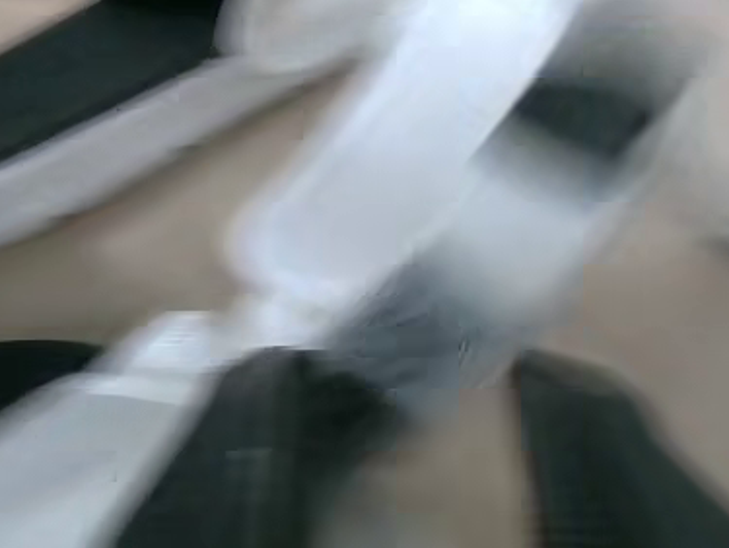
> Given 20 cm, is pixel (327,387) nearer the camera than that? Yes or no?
Yes
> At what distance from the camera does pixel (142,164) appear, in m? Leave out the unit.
0.240
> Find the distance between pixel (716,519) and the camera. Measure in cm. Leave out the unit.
6.9
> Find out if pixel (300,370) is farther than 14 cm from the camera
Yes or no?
No
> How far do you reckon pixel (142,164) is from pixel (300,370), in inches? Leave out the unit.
6.9
